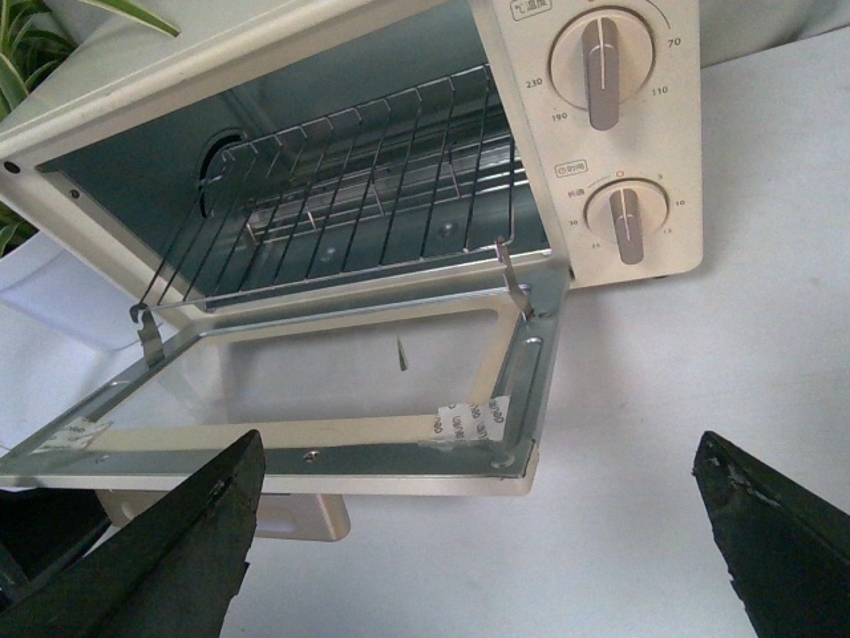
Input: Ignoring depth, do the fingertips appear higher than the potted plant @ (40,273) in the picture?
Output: No.
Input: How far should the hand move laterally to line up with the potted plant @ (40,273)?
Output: Left 302 millimeters.
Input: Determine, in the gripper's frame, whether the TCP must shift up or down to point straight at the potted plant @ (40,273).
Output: Down.
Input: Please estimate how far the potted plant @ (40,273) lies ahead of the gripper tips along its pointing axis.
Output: 288 millimeters.
